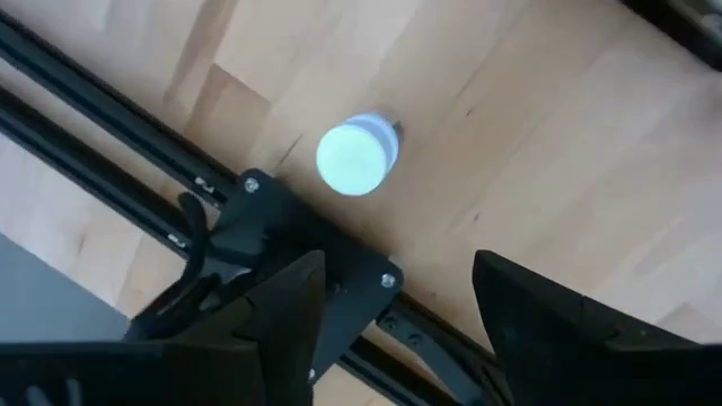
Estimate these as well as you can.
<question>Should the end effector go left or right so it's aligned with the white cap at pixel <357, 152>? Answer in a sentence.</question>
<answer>With respect to the fingers, the white cap at pixel <357, 152> is located on the left.</answer>
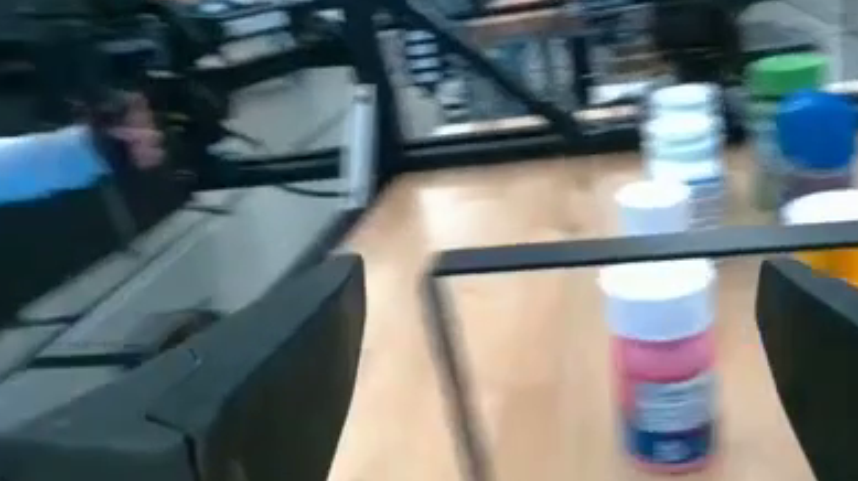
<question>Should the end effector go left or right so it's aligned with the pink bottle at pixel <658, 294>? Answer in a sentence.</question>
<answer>With respect to the fingers, the pink bottle at pixel <658, 294> is located on the right.</answer>
